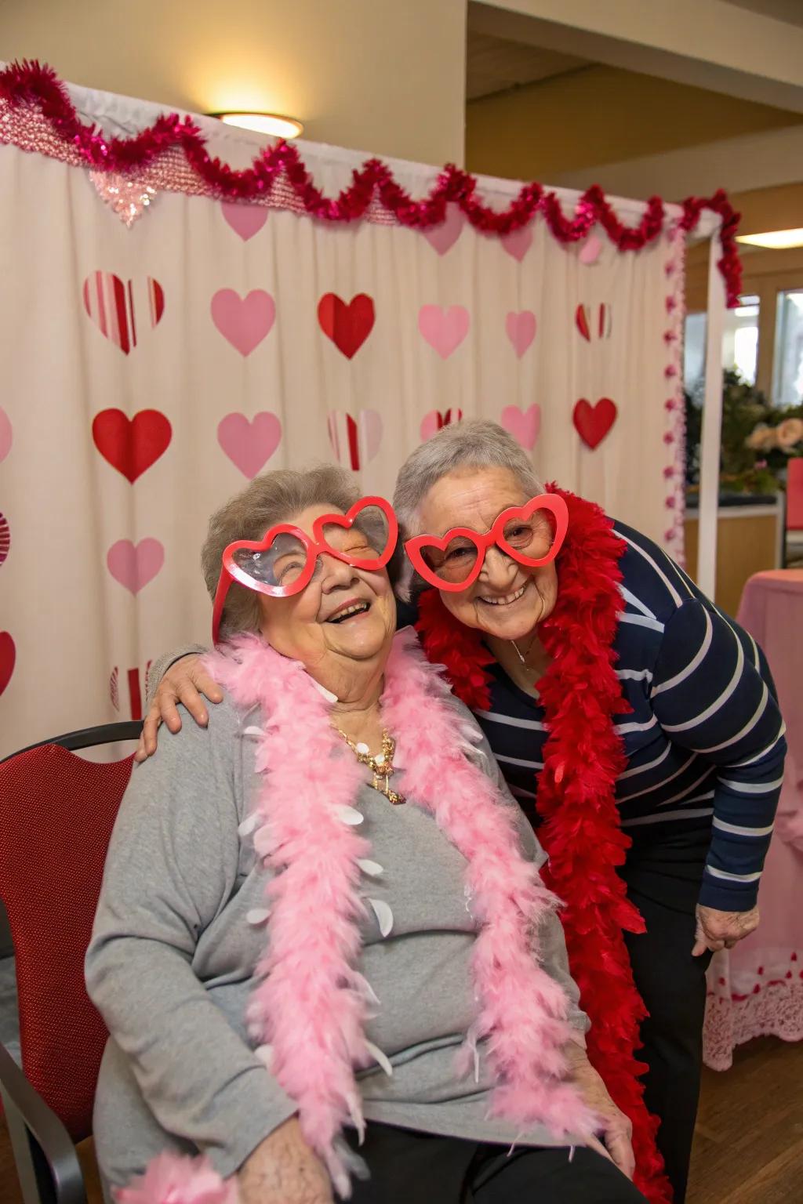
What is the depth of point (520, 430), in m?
3.145
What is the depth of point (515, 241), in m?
3.053
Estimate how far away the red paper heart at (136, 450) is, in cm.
240.4
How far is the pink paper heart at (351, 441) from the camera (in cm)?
279.5
